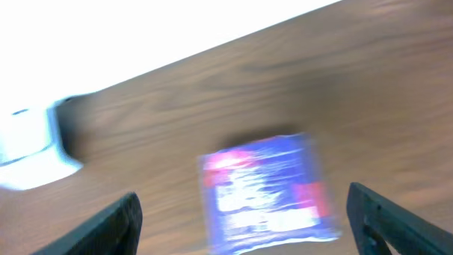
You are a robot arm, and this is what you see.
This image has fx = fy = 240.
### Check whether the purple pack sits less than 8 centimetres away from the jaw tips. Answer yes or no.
no

